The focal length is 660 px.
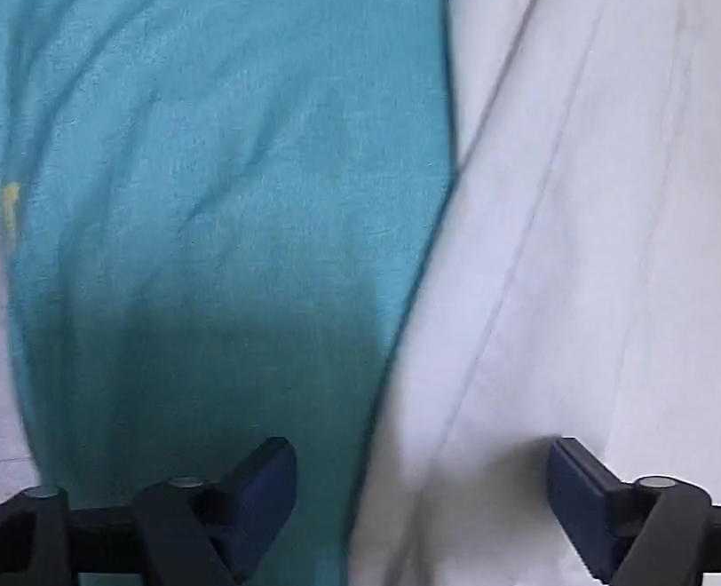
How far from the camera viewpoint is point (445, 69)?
206 millimetres

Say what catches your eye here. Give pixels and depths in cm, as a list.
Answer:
- teal sheet (207, 50): 18.9 cm

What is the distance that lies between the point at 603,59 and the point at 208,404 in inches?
6.60

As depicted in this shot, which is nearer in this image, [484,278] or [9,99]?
[484,278]

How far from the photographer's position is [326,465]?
0.597 feet

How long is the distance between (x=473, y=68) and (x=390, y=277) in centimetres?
7.0

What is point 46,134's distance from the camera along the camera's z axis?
0.640ft

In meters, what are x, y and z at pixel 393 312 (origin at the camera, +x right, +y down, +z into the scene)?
(0.010, 0.006, 0.191)

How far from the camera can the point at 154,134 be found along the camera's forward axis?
0.604 feet

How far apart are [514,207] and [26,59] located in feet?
0.577

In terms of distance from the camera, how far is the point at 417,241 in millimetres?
196

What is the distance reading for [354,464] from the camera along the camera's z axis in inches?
7.24

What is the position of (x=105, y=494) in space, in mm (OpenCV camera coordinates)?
(-79, 61, 186)

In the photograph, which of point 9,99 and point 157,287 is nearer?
point 157,287

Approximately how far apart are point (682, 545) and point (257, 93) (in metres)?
0.165

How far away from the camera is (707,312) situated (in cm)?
21.8

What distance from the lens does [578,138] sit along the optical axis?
7.78 inches
